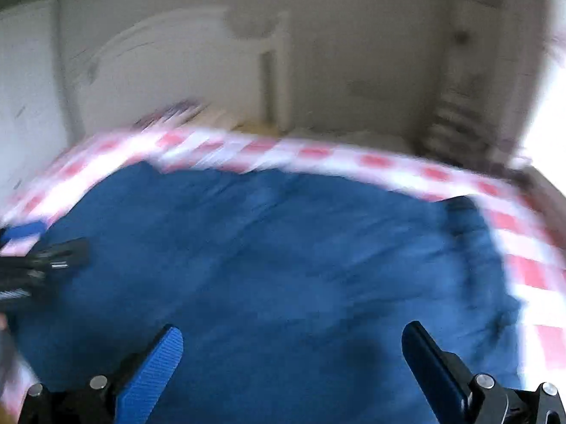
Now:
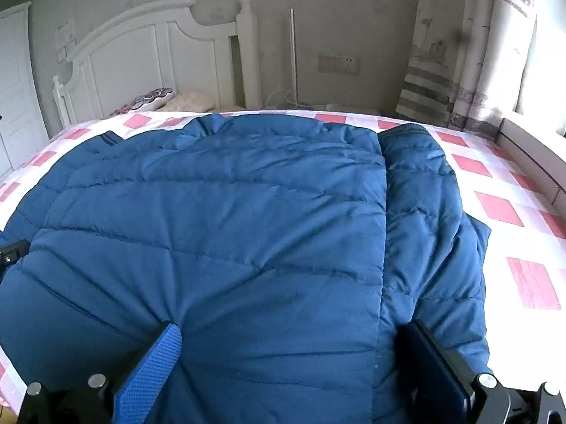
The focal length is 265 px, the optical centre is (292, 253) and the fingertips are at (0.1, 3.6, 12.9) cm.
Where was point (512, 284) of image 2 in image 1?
[536, 350]
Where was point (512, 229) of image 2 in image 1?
[537, 294]
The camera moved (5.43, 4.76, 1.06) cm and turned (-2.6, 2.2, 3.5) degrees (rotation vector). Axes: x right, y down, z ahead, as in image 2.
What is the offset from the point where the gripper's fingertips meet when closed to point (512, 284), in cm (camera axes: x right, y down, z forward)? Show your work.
Same point in image 1: (536, 350)
Lens distortion: too large to triangulate
Estimated depth ≈ 16.4 cm
Right of the camera ≈ 18.5 cm
Down from the camera ≈ 2.6 cm
From the fingertips = (right, down, depth) - fingertips = (18.5, 2.6, 16.4) - (0.1, 3.6, 12.9) = (18.4, -1.0, 3.5) cm
Is that point where the fingertips would close? no
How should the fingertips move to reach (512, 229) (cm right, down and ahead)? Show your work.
Same point in image 1: (537, 294)
Lens distortion: too large to triangulate
Estimated depth ≈ 21.0 cm
Right of the camera ≈ 23.6 cm
Down from the camera ≈ -2.7 cm
From the fingertips = (right, down, depth) - fingertips = (23.6, -2.7, 21.0) - (0.1, 3.6, 12.9) = (23.5, -6.3, 8.1) cm
Is that point where the fingertips would close? no
